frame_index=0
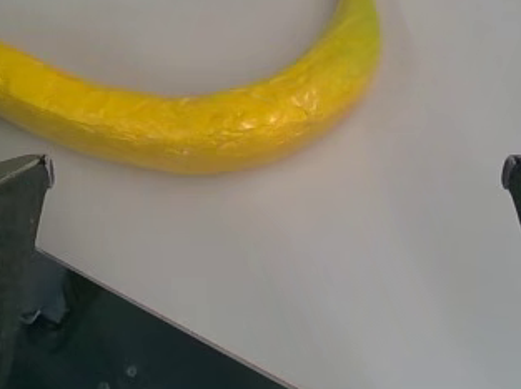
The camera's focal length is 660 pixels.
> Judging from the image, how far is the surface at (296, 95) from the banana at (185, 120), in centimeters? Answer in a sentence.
The straight-line distance between the surface at (296, 95) and the banana at (185, 120) is 3.5 cm.
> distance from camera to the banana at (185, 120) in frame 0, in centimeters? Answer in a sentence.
Measured from the camera, the banana at (185, 120) in frame 0 is 19.9 cm away.
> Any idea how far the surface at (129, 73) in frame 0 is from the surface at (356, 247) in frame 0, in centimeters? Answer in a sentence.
The segment joining the surface at (129, 73) in frame 0 and the surface at (356, 247) in frame 0 has a length of 10.1 cm.
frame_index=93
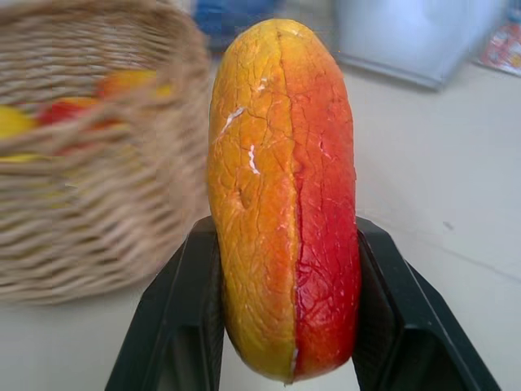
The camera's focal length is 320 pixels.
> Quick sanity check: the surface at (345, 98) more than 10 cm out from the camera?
no
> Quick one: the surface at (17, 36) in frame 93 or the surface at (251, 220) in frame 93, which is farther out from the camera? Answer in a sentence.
Of the two, the surface at (251, 220) in frame 93 and the surface at (17, 36) in frame 93, the farther is the surface at (17, 36) in frame 93.
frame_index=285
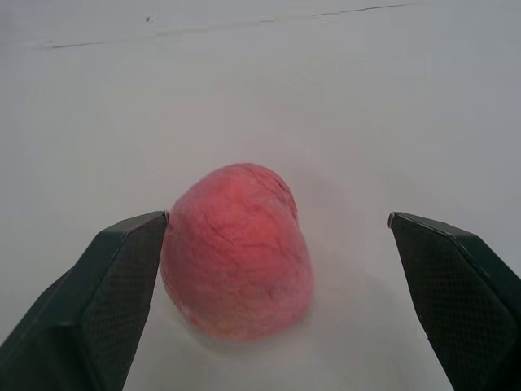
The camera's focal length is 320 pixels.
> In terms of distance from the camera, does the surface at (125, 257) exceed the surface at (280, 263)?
no
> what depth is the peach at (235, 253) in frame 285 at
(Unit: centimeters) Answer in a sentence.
The camera sees the peach at (235, 253) in frame 285 at a depth of 8.8 cm.
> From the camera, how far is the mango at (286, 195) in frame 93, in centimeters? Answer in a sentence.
The mango at (286, 195) in frame 93 appears at a camera distance of 6.1 cm.
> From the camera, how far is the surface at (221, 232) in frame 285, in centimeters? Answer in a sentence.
The surface at (221, 232) in frame 285 is at a depth of 8.9 cm.
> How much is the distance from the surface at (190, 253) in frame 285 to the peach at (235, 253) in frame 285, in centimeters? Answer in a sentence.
The Euclidean distance from the surface at (190, 253) in frame 285 to the peach at (235, 253) in frame 285 measures 1.4 cm.
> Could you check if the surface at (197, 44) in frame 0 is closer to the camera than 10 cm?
no
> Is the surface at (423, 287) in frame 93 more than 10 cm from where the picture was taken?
no
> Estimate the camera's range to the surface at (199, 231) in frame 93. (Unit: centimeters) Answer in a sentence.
The range from the camera to the surface at (199, 231) in frame 93 is 7.4 cm.
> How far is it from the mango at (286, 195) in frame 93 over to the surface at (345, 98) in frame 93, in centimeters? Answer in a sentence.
The mango at (286, 195) in frame 93 and the surface at (345, 98) in frame 93 sit about 3.6 cm from each other.
